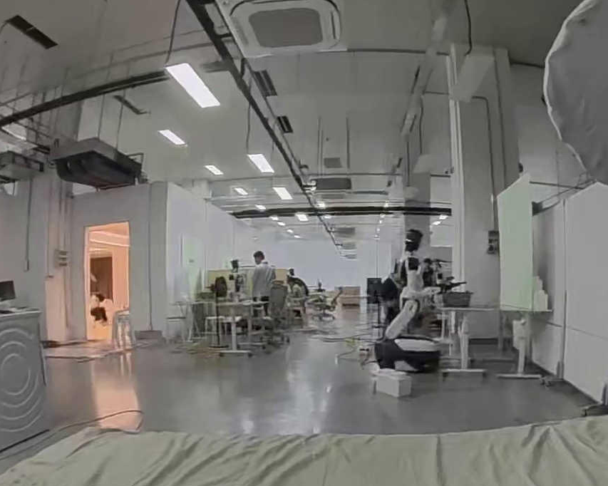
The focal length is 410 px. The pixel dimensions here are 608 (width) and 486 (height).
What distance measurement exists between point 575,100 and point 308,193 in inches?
278.80

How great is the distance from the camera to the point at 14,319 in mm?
2194

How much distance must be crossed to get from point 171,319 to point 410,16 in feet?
20.975

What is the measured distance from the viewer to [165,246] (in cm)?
722.6

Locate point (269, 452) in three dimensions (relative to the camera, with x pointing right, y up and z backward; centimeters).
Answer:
(-10.8, -56.6, -100.6)

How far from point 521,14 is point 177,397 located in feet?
22.019

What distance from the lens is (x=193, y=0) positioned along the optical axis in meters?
3.328

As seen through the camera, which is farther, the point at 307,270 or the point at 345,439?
the point at 307,270

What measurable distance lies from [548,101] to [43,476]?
1927 mm

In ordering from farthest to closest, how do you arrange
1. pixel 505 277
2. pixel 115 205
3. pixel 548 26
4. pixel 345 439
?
pixel 115 205, pixel 548 26, pixel 505 277, pixel 345 439

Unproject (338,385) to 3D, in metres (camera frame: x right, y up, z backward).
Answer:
(0.328, -1.378, -3.768)

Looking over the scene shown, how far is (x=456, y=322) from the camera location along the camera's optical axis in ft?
15.451

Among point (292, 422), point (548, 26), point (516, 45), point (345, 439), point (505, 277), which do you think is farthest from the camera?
point (516, 45)

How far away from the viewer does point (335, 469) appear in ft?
2.876

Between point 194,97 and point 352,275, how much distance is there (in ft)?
13.806

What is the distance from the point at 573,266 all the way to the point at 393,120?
6.106 metres

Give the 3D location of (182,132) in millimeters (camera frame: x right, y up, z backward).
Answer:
(-2513, 2350, -8141)

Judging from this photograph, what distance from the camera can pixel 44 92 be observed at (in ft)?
22.703

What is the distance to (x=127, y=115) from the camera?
7.558 metres

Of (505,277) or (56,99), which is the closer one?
(505,277)

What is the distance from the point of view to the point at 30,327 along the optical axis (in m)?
2.317

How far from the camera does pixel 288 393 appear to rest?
3.500 m
